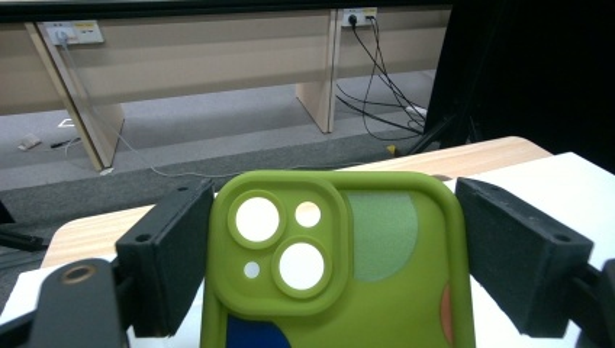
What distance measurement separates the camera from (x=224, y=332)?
3.04 inches

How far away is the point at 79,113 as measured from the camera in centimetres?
142.3

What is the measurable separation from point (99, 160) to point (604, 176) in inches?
72.35

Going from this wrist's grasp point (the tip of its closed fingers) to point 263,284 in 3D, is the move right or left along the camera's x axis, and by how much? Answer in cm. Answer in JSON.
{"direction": "left", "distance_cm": 2.0}

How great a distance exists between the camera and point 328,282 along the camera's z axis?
77mm

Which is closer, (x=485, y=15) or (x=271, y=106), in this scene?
(x=485, y=15)

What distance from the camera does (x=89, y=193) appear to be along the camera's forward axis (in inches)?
56.46

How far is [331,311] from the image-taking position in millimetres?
78

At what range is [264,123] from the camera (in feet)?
6.383

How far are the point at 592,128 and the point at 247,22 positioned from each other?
53.19 inches

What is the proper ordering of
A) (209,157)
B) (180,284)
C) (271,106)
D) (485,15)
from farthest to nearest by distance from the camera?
(271,106) → (209,157) → (485,15) → (180,284)

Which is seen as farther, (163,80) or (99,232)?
(163,80)

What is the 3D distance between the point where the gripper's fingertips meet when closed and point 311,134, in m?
1.755

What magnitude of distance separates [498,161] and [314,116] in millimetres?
1483

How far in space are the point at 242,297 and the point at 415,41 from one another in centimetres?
184.7

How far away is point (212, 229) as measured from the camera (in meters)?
0.082

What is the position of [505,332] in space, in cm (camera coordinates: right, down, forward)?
(18.7, 15.0, 29.4)

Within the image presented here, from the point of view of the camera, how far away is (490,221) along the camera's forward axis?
0.077 metres

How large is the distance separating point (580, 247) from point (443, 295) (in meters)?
0.031

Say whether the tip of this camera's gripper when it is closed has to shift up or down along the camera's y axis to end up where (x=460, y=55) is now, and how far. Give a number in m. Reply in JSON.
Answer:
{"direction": "up", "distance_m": 0.485}

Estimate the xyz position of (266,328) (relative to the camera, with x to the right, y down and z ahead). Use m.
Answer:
(-0.010, 0.038, 0.077)

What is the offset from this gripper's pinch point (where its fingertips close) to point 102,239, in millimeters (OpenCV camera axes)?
(-271, 76, 285)

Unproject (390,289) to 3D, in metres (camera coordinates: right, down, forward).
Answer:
(0.021, 0.029, 0.080)

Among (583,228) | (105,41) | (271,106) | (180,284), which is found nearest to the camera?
(180,284)

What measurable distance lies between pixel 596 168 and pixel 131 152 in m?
1.855

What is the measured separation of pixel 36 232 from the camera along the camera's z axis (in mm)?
1250

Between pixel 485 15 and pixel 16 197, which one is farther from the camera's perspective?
pixel 16 197
